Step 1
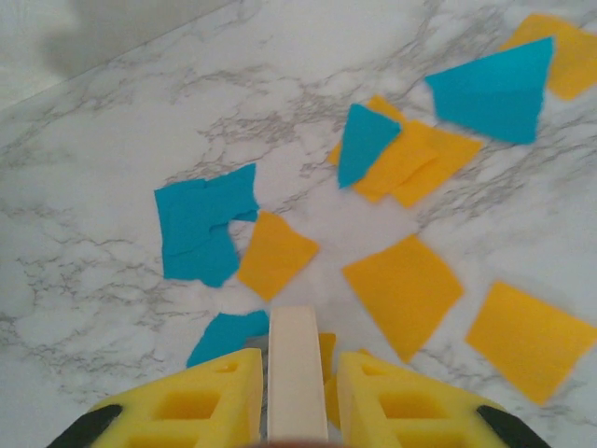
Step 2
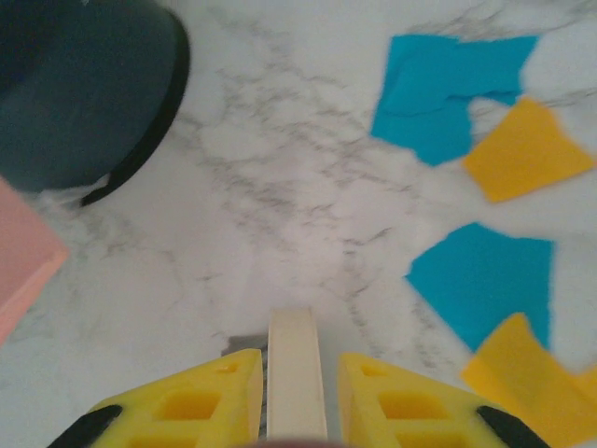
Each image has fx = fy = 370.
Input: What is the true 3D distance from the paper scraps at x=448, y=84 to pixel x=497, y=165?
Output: roughly 6.2 centimeters
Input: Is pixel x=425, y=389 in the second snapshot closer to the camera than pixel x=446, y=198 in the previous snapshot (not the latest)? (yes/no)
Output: yes
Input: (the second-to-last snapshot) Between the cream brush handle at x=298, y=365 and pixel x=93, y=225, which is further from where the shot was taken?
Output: pixel x=93, y=225
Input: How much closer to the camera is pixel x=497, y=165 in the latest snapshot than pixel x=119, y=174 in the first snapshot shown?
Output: 12.0 centimeters
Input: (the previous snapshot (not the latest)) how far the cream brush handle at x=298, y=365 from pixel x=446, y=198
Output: roughly 17.5 centimeters
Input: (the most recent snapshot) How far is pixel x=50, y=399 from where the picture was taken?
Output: roughly 28.3 centimeters
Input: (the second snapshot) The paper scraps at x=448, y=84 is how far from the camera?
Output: roughly 22.4 centimeters
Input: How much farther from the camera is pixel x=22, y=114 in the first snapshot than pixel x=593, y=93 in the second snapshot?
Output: 19.5 centimeters
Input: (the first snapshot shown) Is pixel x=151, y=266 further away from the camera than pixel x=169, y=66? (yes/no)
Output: no
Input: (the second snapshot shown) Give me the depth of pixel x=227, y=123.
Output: roughly 29.3 centimeters
